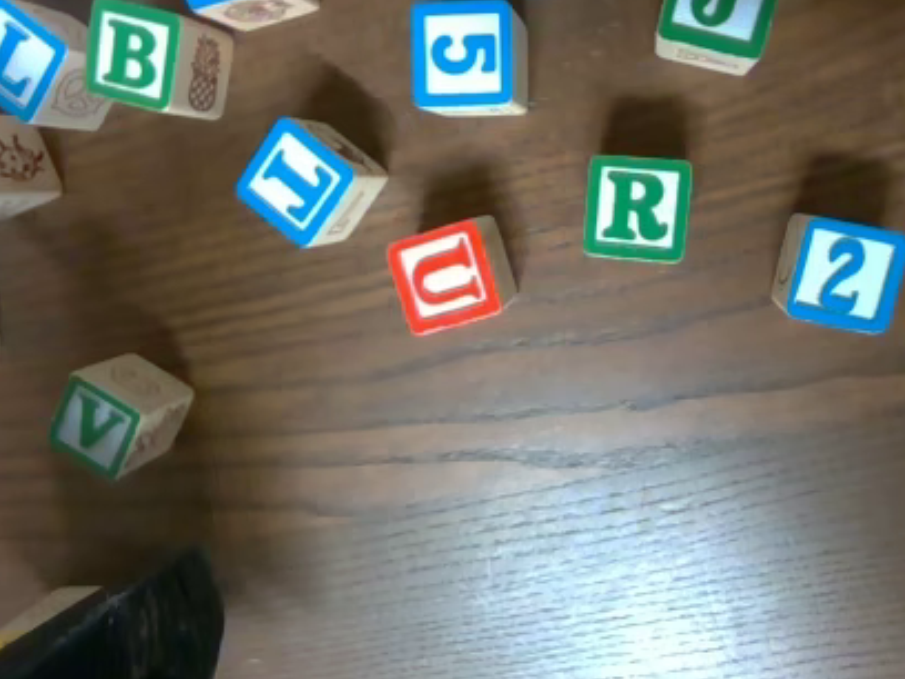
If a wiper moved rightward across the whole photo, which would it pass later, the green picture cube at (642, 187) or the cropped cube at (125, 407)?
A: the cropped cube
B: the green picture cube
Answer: B
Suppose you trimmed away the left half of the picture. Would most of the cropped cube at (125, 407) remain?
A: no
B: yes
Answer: A
